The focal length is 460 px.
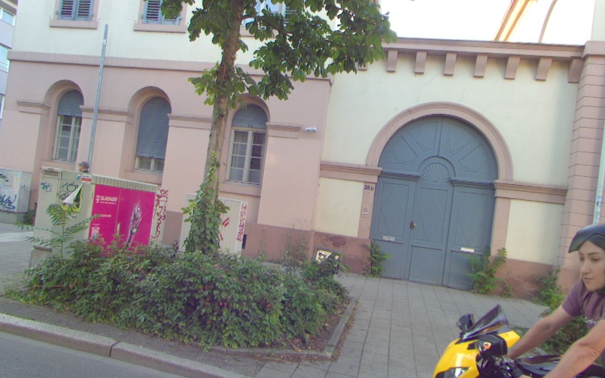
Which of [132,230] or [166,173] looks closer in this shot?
[132,230]

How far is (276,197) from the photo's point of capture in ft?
37.0

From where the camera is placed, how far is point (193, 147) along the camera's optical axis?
1177 centimetres

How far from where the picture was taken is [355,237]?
11222mm

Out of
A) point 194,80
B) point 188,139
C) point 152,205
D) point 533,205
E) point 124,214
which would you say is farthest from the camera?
point 188,139

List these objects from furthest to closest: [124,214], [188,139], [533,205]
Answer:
1. [188,139]
2. [533,205]
3. [124,214]

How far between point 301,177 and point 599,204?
6.37 meters

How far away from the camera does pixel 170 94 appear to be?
12.0 meters

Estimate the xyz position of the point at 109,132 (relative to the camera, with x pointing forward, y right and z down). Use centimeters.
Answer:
(1233, -518, -146)

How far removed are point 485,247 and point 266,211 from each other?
17.1ft

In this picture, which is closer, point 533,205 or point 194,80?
point 194,80

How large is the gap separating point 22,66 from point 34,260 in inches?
306

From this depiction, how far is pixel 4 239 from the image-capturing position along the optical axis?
377 inches

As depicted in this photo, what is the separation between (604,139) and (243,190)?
8068 millimetres

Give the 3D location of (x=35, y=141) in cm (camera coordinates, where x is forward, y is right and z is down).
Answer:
(1278, -745, -126)

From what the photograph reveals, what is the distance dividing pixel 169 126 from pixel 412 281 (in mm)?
7189

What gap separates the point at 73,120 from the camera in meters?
13.1

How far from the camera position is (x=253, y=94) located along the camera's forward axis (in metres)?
6.15

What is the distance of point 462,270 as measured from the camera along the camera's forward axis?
10.9 m

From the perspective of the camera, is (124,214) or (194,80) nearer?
(194,80)

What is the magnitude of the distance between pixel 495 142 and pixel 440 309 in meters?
4.36

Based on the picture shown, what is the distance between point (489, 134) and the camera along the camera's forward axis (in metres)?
10.8

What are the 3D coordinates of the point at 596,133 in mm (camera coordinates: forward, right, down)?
(9972, 6189, -1120)
